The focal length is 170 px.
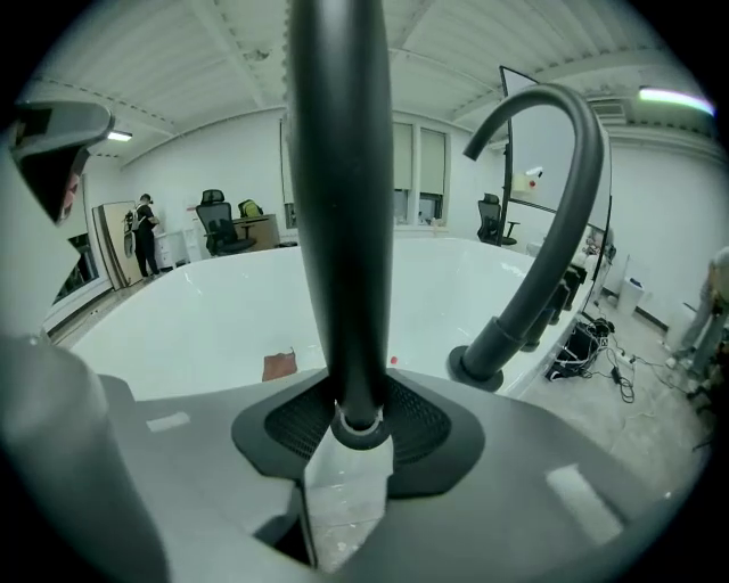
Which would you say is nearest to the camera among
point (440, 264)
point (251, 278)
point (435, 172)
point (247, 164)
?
point (251, 278)

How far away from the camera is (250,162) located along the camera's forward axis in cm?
221.0

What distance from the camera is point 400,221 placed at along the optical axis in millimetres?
3199

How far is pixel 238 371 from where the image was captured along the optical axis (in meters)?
0.693

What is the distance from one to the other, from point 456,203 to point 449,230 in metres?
0.594

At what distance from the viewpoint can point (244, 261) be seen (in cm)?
59.9

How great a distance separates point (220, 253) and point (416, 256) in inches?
87.32

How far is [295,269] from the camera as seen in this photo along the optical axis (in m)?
0.669

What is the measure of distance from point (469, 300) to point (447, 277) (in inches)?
6.94

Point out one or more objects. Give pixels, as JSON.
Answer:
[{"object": "faucet spout", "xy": [566, 226]}]

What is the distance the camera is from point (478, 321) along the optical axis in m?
0.787

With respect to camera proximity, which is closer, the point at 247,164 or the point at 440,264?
the point at 440,264

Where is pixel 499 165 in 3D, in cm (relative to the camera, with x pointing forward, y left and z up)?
(282.6, -310.0, 277.8)

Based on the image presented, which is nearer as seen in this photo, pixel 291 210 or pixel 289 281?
pixel 289 281

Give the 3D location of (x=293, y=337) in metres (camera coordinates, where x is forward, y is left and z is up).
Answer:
(0.755, 0.329, -0.236)

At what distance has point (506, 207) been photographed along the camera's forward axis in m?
0.744

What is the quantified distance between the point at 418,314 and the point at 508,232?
2593 millimetres

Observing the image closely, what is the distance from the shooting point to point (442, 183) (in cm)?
302.5
